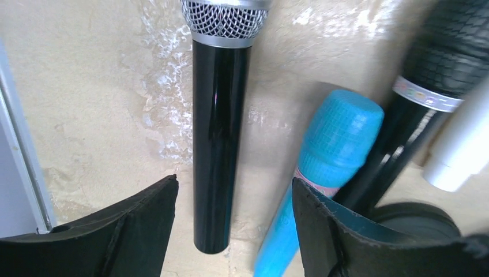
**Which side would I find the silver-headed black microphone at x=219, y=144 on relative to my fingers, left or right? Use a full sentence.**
To grasp the silver-headed black microphone at x=219, y=144, the jaws have to slide left.

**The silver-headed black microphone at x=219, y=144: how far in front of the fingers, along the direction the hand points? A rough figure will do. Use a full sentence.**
In the pointing direction, the distance still to close between the jaws and the silver-headed black microphone at x=219, y=144 is 3 centimetres.

